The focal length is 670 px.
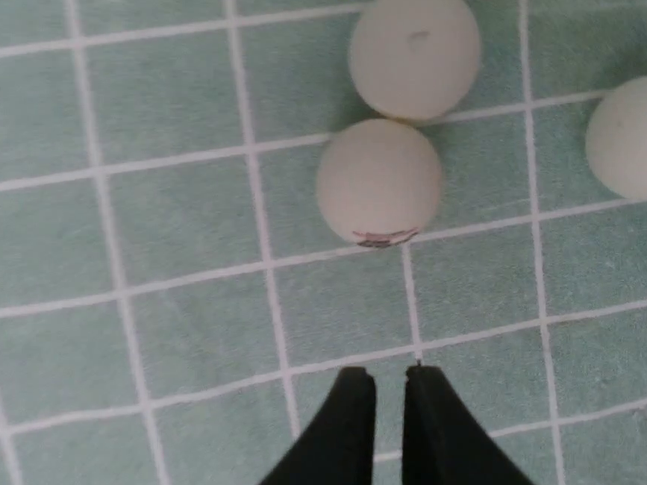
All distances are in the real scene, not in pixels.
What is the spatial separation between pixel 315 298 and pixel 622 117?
12.2cm

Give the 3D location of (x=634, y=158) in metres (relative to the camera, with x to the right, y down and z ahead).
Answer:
(0.101, -0.027, 0.214)

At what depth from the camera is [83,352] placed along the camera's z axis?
24.2cm

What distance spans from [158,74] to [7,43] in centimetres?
4.8

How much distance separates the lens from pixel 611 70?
237 mm

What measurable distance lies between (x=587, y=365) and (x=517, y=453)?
4.4cm

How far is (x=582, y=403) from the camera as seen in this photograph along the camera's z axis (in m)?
0.255

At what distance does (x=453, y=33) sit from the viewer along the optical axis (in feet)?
0.678

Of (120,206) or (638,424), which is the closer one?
(120,206)

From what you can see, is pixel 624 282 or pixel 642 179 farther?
pixel 624 282

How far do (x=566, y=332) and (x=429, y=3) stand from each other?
131 millimetres

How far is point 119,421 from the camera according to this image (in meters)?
0.246

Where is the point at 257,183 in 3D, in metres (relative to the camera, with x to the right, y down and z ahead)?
(-0.023, -0.021, 0.237)

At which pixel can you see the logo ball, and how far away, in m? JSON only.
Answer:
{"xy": [378, 182], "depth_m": 0.213}

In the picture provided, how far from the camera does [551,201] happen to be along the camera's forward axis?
24.3 cm

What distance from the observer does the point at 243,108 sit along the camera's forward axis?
234 millimetres

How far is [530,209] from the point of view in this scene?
243mm

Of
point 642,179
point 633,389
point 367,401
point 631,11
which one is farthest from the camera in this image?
point 633,389
